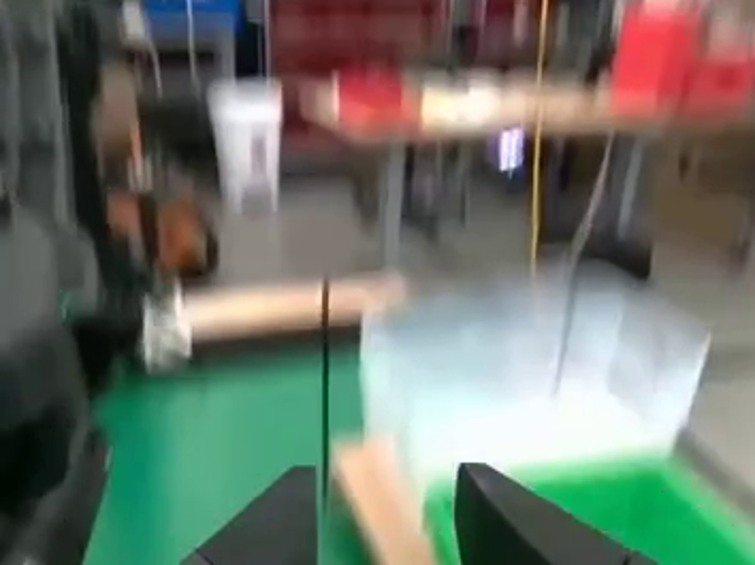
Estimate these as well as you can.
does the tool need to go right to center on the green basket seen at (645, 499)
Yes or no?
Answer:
yes
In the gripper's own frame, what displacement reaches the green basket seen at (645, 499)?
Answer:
right 0.180 meters, down 0.155 meters, forward 0.254 meters
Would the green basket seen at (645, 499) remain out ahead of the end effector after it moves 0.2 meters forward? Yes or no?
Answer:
yes
